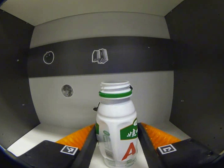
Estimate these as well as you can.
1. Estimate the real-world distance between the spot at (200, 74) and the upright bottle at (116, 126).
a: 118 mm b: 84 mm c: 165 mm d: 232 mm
d
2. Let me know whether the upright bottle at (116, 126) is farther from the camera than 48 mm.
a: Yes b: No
a
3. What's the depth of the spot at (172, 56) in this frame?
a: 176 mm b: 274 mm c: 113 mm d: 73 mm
b
